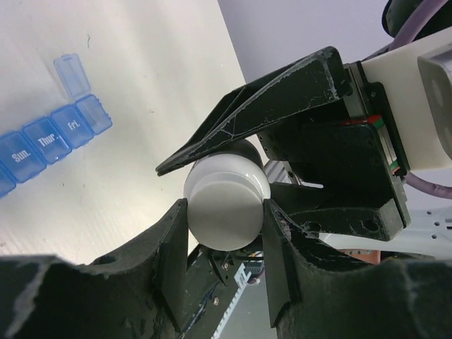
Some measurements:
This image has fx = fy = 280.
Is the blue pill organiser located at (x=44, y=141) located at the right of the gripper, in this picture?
no
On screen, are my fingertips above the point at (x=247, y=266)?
yes
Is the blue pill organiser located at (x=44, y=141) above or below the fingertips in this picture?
above
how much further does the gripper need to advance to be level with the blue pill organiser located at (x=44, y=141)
94 mm
